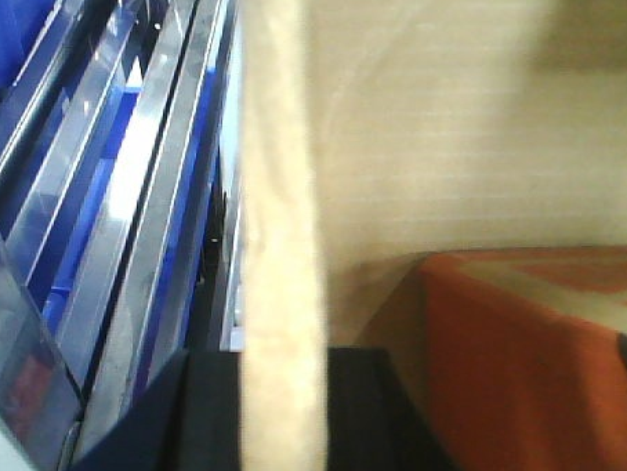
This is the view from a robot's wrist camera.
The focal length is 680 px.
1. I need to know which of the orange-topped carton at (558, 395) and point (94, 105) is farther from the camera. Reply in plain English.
It's point (94, 105).
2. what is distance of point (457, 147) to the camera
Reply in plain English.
Somewhere near 9.7 inches.
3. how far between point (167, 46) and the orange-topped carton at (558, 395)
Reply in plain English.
~25.6 inches
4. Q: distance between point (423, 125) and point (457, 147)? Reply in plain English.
It comes to 0.6 inches.
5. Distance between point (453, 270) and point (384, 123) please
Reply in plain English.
Just about 2.3 inches.
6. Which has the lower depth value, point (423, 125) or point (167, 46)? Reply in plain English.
That would be point (423, 125).
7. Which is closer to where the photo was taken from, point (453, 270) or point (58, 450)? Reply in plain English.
Point (453, 270), I think.
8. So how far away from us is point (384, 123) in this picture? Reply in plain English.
About 9.6 inches from the camera.
